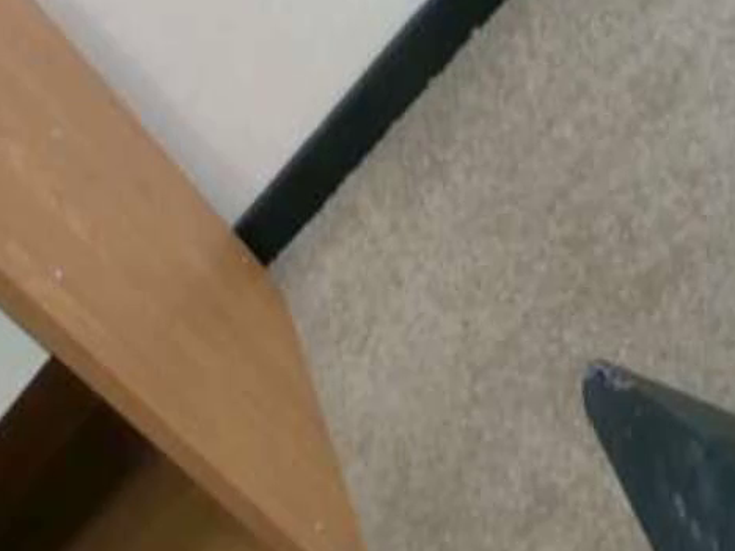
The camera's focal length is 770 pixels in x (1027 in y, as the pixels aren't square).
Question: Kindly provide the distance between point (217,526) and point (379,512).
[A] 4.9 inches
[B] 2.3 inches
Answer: A

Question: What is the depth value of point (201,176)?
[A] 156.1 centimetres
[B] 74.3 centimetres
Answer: B

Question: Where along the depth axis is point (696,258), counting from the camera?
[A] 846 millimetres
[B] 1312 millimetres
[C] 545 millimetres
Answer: C

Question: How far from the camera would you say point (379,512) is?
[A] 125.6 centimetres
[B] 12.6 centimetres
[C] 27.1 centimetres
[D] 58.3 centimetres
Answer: D

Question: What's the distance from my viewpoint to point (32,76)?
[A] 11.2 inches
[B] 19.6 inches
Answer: B

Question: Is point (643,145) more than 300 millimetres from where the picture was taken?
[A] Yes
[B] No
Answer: A

